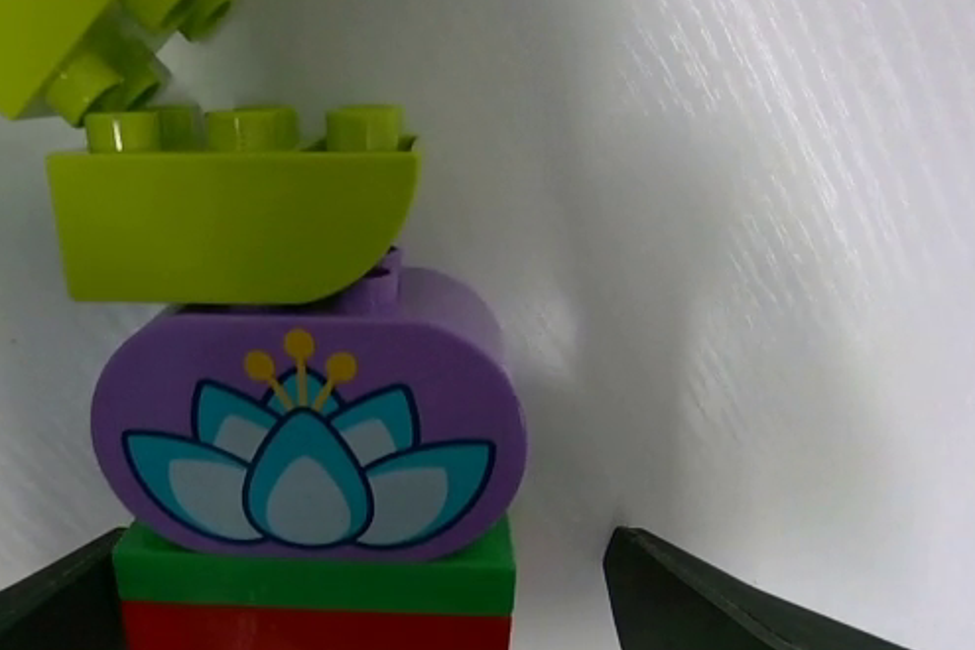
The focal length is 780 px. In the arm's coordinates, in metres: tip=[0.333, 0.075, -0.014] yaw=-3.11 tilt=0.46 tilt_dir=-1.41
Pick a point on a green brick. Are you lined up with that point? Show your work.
Green brick: at (467, 584)
Where the gripper would land: (374, 549)
Gap right in the picture ≈ 0.017 m
Gap up in the picture ≈ 0.009 m (measured in the arm's xy plane; from this camera angle, the point appears below the landing spot)
Picture right, in the arm's axes = (cos(yaw), sin(yaw)) = (cos(-3.11), sin(-3.11)) = (-1.000, -0.032)
Picture up, in the arm's axes = (-sin(yaw), cos(yaw)) = (0.032, -1.000)
Move = gap right × picture right + gap up × picture up = 0.017 × (-1.000, -0.032) + 0.009 × (0.032, -1.000) = (-0.017, -0.010) m
New position = tip + move = (0.333, 0.075) + (-0.017, -0.010) = (0.316, 0.065) m
Distance to move = √((-0.017)² + (-0.010)²) = 0.01972 m
Lined up (within 0.02 m)? 0.01972 < 0.02, so yes
